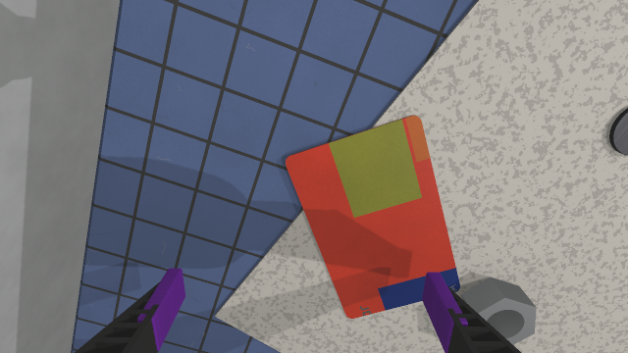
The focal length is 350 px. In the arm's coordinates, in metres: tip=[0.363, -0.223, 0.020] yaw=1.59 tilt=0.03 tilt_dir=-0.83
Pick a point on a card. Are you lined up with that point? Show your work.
Card: at (376, 215)
Where the gripper would land: (305, 264)
Offset right in the image ≈ 0.029 m
Offset up in the image ≈ 0.026 m
Image right, in the arm's axes = (cos(yaw), sin(yaw)) = (cos(1.59), sin(1.59)) = (-0.019, 1.000)
Image up, in the arm's axes = (-sin(yaw), cos(yaw)) = (-1.000, -0.019)
Move = offset right × image right + offset up × image up = 0.029 × (-0.019, 1.000) + 0.026 × (-1.000, -0.019) = (-0.027, 0.029) m
New position = tip + move = (0.363, -0.223) + (-0.027, 0.029) = (0.336, -0.194) m
Distance to move = √((-0.027)² + 0.029²) = 0.040 m
Lined up (within 0.02 m)? 0.040 ≥ 0.02, so no
